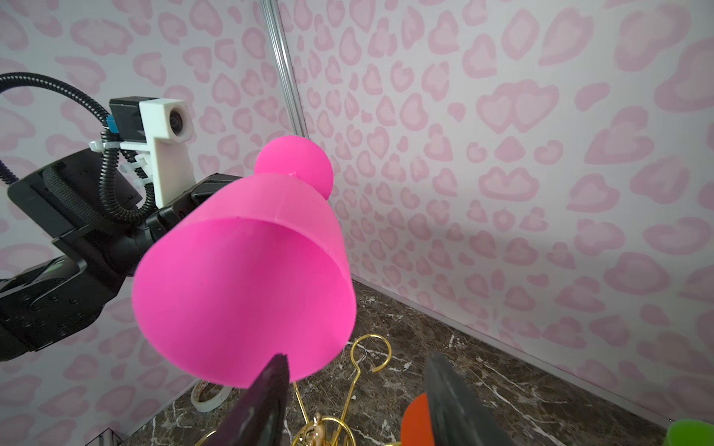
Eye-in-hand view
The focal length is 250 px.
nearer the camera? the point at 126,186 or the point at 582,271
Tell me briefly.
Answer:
The point at 126,186 is closest.
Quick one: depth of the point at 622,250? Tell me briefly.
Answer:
The camera is 40 cm from the point at 622,250.
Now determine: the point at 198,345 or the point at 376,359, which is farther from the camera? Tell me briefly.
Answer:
I think the point at 376,359.
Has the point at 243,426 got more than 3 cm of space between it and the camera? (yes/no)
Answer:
yes
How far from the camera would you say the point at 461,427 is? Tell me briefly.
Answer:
6 cm, roughly.
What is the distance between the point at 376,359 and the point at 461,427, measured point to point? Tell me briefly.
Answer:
approx 63 cm
